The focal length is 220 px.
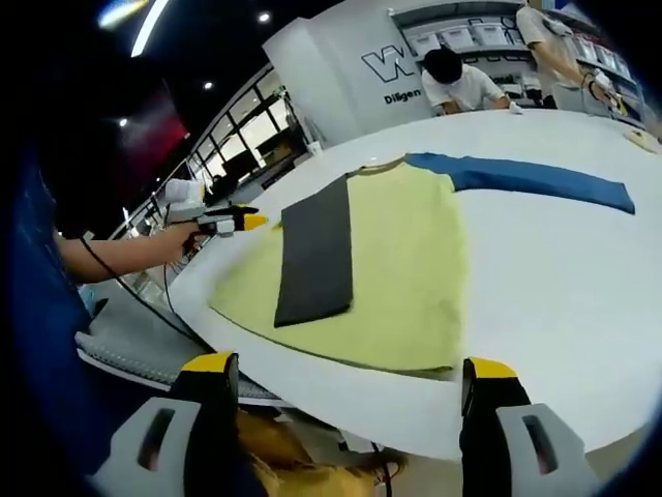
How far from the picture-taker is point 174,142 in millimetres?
604

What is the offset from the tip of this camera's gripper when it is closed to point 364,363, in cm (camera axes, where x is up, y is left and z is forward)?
(-1.9, -0.4, 1.5)

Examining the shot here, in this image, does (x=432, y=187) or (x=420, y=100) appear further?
(x=420, y=100)

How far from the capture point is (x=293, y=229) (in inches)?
15.45

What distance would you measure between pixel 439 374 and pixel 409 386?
2.1 centimetres

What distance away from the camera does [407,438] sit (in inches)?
3.59

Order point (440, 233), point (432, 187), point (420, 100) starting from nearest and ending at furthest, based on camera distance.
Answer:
1. point (440, 233)
2. point (432, 187)
3. point (420, 100)

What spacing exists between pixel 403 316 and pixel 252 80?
4.568 meters

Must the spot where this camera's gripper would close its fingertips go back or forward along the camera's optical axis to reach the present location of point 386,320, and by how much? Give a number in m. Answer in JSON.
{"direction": "forward", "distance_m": 0.037}

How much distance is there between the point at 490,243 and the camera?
17.4 centimetres

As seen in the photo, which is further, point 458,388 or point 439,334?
point 439,334

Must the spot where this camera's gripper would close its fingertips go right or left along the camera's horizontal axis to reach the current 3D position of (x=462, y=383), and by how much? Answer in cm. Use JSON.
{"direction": "right", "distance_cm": 5.4}

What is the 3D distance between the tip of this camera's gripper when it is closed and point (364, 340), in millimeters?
33

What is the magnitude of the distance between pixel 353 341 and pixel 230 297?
233 millimetres

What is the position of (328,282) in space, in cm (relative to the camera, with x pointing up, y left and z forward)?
(-2.5, 1.6, 23.3)

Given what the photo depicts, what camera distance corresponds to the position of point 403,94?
6.668ft

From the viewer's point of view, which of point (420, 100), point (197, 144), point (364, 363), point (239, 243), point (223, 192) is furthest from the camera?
point (197, 144)

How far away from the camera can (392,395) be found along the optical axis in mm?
118

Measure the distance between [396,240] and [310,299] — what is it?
113mm

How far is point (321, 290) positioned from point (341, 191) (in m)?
0.275

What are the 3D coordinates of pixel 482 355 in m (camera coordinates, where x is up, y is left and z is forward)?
(-0.062, -0.089, 0.109)

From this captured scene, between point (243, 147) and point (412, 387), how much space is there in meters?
5.022

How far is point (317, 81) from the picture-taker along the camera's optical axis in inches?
81.17

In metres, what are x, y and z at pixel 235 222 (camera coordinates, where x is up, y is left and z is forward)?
(0.068, 0.201, 0.368)

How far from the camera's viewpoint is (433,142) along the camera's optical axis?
1.633ft

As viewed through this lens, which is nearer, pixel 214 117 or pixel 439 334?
pixel 439 334

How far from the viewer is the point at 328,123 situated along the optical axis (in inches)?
95.67
